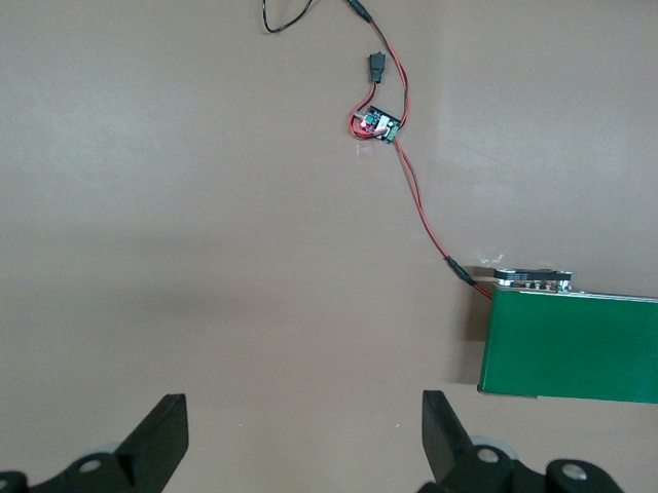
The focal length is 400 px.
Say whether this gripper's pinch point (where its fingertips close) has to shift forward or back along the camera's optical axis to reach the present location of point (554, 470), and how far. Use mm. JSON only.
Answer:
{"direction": "back", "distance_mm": 67}

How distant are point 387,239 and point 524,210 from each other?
20.9 cm

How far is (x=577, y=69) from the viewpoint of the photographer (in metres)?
0.557

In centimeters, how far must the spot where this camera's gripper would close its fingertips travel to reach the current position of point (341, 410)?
50.6

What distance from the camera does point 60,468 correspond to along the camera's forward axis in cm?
63.3

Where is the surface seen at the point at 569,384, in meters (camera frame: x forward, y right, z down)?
(0.556, 0.333, 0.188)

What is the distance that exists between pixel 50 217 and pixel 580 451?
0.905m

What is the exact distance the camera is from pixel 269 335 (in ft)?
2.000

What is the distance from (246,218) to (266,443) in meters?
0.362

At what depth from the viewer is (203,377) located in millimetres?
617

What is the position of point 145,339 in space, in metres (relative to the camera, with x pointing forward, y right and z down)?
(0.605, -0.285, 0.135)

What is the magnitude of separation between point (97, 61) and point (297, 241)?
370 millimetres

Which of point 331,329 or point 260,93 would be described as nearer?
point 260,93

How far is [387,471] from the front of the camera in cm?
65.0

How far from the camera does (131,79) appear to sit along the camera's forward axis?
54.6 cm

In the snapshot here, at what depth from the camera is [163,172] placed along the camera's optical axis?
567mm

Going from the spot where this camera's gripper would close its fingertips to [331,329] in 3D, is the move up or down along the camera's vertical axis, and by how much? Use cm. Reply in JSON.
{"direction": "down", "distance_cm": 5.8}

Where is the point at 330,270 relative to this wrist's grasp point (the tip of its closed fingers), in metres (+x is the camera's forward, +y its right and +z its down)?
(0.432, 0.008, -0.033)

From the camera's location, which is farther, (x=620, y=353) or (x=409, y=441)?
(x=409, y=441)

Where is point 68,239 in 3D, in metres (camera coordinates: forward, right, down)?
(0.578, -0.386, -0.016)

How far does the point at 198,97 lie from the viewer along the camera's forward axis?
55.2 centimetres

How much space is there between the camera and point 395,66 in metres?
0.551

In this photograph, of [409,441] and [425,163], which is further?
[409,441]

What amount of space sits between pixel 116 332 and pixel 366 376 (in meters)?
0.389

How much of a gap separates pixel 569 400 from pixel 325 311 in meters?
0.421
